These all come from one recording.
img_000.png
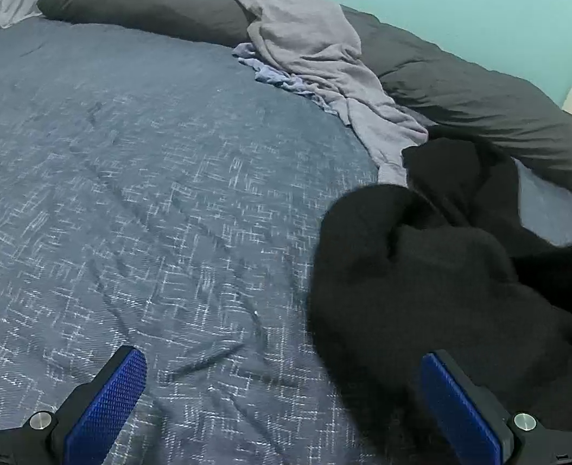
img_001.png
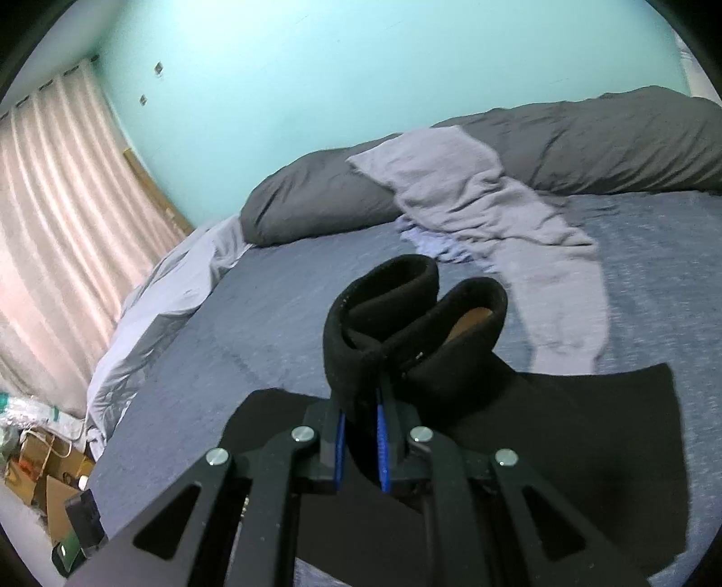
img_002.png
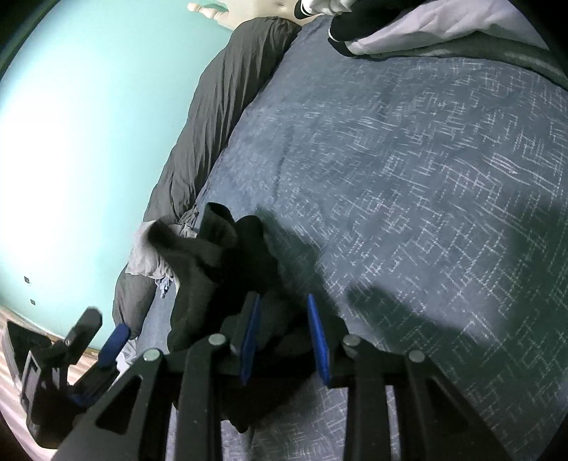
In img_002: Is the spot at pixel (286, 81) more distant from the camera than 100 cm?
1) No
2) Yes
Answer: 1)
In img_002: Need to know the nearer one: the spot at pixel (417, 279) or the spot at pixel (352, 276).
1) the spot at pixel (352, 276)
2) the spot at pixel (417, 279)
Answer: 2)
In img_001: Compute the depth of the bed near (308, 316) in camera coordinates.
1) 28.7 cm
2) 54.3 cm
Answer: 2)
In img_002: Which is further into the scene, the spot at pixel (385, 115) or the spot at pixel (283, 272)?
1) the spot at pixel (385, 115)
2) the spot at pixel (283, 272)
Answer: 2)
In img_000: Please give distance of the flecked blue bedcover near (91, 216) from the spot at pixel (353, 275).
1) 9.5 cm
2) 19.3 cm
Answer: 2)
